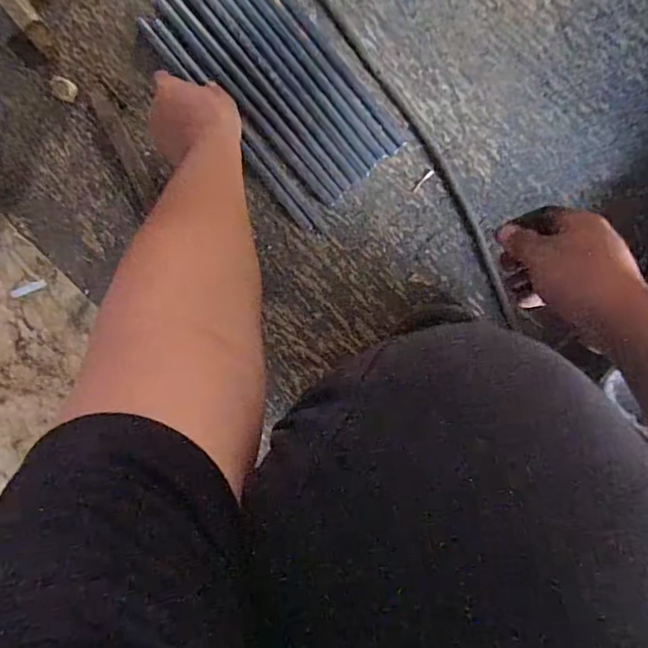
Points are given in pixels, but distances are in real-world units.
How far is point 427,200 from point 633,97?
0.238 metres

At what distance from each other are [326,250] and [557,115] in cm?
28.1

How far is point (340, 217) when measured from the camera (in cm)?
56.9

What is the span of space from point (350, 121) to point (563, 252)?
27.5 cm

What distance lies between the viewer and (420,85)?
560 millimetres

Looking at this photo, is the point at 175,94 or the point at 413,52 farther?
the point at 413,52

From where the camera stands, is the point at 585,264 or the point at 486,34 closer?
the point at 585,264

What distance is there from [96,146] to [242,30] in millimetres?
193

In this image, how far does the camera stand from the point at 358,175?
56.4 centimetres

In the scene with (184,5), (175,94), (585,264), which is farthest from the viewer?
(184,5)

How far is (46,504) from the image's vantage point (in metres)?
0.198

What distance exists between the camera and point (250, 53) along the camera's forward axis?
1.798 ft

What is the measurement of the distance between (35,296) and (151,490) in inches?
16.79

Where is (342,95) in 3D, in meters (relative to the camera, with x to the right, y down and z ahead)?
(0.019, -0.236, 0.553)

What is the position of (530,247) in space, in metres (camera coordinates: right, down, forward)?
(0.155, -0.058, 0.402)

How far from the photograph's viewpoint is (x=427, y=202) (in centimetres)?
57.2

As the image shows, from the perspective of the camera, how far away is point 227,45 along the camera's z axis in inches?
21.49

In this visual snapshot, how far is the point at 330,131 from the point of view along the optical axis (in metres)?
0.558

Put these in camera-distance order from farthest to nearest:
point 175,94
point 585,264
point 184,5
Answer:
point 184,5, point 175,94, point 585,264

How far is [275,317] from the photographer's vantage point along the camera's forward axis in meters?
0.580

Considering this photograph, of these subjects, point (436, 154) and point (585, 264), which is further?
point (436, 154)

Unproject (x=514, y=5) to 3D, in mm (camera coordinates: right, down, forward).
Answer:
(196, -329, 555)

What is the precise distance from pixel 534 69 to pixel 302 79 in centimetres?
24.2
